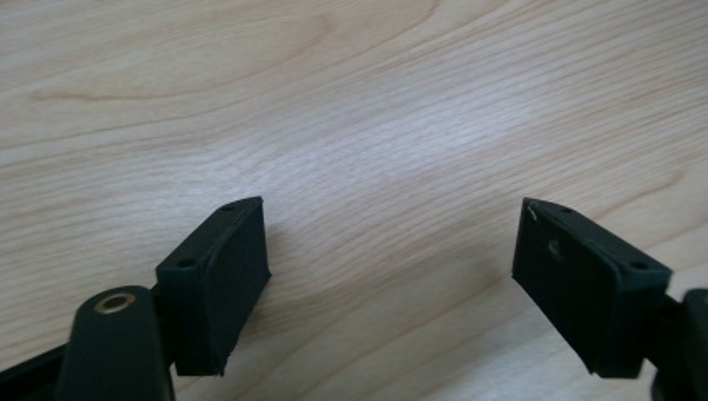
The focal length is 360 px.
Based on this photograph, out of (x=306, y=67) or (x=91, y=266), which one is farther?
(x=306, y=67)

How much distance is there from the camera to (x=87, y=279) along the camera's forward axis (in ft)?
0.329

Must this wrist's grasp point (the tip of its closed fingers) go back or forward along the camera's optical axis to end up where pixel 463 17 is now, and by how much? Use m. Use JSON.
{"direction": "forward", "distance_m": 0.020}

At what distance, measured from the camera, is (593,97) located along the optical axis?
12.7 cm

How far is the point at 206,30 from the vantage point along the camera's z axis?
123 mm

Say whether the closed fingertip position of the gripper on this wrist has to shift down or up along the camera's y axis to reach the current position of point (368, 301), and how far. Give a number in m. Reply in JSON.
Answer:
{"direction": "down", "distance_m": 0.023}

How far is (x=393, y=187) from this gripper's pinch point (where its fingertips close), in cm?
1.1

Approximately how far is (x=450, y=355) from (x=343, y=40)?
10.7 centimetres

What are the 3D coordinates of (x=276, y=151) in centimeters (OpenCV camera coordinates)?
(-2.4, -1.5, 11.4)

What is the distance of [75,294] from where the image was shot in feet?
0.325

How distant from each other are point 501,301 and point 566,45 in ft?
0.317

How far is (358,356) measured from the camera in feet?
0.328

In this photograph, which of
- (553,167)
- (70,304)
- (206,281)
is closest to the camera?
(206,281)

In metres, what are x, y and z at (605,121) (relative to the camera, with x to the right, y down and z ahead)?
(0.088, -0.027, 0.125)

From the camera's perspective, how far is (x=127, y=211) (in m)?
0.106

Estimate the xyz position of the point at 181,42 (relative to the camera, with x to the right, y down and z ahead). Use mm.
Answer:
(-58, -53, 122)

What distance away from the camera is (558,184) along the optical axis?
0.385 feet

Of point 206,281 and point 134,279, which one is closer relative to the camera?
point 206,281

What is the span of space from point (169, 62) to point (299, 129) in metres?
0.050

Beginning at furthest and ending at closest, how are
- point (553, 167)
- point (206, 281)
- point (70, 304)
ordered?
point (553, 167) → point (70, 304) → point (206, 281)

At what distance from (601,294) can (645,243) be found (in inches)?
2.70

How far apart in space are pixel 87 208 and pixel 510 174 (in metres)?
0.130

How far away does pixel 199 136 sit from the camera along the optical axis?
0.113 metres

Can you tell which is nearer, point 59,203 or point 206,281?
point 206,281

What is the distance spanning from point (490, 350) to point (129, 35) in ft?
0.499

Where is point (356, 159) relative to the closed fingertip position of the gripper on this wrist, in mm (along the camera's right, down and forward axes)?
(-10, -20, 3)

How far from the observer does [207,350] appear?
0.214ft
